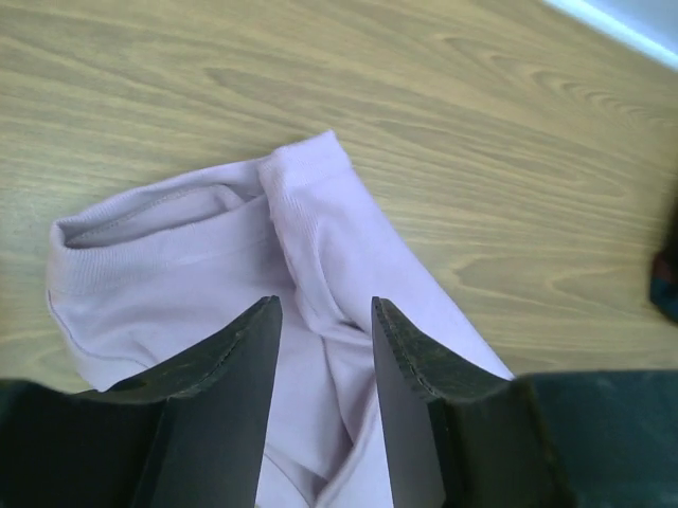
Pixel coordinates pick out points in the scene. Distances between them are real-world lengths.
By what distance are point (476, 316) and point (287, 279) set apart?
16.0 centimetres

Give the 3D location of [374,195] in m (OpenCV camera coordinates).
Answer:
(0.023, -0.045, 0.288)

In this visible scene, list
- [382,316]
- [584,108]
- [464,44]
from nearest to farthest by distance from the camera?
[382,316] → [464,44] → [584,108]

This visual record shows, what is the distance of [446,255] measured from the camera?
315mm

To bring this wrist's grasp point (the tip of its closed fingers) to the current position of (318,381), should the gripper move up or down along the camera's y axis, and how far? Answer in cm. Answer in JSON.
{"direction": "down", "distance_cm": 6.4}

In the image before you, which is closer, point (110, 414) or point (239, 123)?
point (110, 414)

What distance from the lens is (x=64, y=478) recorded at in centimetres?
4.0

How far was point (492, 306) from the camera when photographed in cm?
33.6

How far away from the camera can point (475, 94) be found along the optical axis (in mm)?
320

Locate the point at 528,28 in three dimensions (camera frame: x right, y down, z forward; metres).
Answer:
(0.154, -0.192, 0.340)

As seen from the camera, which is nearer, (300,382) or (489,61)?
(300,382)

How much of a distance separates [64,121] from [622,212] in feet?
1.500

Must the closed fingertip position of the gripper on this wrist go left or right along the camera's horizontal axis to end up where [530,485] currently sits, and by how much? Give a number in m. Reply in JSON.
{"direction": "right", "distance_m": 0.022}

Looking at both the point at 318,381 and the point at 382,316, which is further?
the point at 318,381

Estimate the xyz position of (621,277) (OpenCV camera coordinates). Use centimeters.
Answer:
(27.4, 1.8, 40.2)

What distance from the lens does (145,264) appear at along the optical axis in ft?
0.744

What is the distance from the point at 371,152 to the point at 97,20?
172 millimetres

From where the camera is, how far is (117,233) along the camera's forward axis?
221mm

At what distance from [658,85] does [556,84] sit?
149mm

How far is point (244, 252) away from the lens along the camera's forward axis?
0.825 ft

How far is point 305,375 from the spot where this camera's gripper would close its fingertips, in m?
0.135

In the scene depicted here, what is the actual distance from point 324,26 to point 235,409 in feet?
0.842

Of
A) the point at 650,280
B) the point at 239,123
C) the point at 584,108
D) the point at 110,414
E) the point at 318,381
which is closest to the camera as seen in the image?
the point at 110,414

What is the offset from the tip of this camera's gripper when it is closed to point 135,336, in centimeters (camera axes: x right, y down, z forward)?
(-10.8, 2.6, 7.7)

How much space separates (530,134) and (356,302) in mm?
226

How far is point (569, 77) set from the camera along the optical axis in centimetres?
36.2

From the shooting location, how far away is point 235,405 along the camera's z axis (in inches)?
3.48
